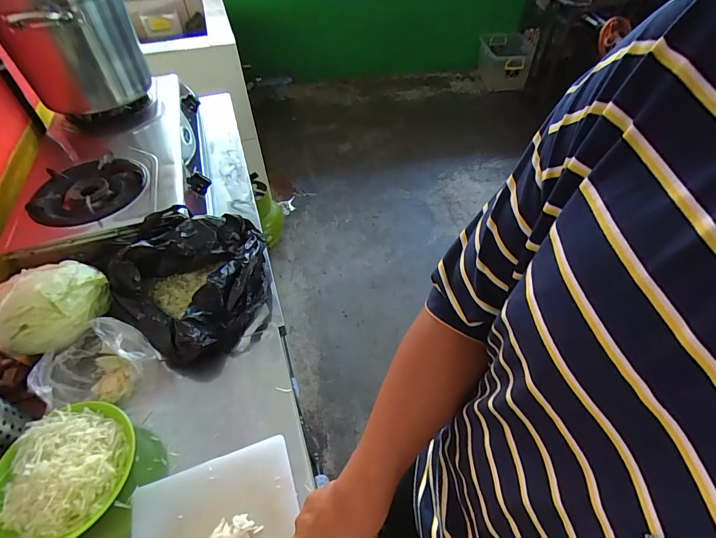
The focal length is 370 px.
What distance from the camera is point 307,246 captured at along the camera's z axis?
181.6 cm

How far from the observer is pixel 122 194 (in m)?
0.772

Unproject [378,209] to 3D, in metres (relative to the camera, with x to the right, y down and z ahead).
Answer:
(0.107, -0.310, 1.945)

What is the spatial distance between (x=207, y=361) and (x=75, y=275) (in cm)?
26.4

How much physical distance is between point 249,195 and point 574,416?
0.842 metres

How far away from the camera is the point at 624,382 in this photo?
19.6 centimetres

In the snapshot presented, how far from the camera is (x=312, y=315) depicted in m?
1.588

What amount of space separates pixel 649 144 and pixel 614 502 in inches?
7.63

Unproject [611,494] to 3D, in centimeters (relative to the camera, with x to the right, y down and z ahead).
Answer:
(13.8, 12.2, 20.4)

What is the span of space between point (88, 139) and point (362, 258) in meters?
1.129

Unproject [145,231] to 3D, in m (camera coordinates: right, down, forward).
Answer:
(-0.403, -0.070, 0.710)

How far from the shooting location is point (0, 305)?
0.566 meters

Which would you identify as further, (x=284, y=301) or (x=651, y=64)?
(x=284, y=301)

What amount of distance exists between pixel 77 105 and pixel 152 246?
0.524 m

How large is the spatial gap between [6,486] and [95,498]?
0.113 m

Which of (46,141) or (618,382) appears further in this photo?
(46,141)

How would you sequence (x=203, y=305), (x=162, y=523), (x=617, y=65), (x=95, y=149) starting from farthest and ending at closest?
(x=95, y=149), (x=203, y=305), (x=162, y=523), (x=617, y=65)

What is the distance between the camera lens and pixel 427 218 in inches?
75.87

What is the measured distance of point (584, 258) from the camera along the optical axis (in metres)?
0.218

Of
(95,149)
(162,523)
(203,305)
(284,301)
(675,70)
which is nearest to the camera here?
(675,70)

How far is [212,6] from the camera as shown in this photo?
4.842ft

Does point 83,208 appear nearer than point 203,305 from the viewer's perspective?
No

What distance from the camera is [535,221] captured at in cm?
27.6
